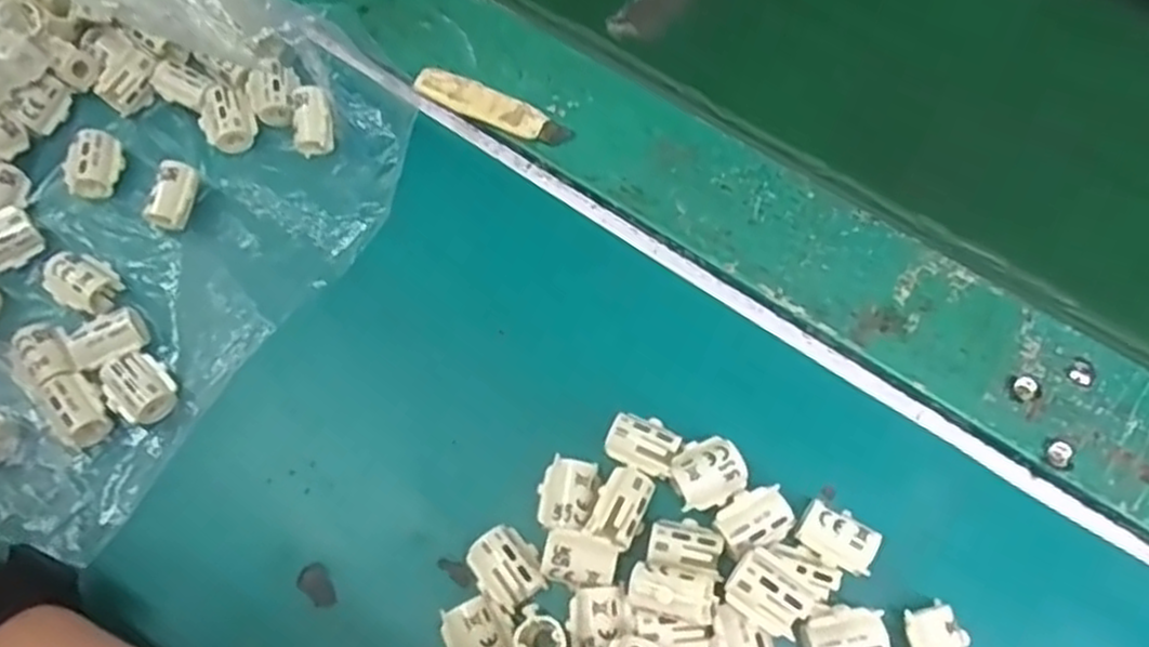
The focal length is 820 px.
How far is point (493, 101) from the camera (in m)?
0.301
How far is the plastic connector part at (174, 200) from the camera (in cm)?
28.7
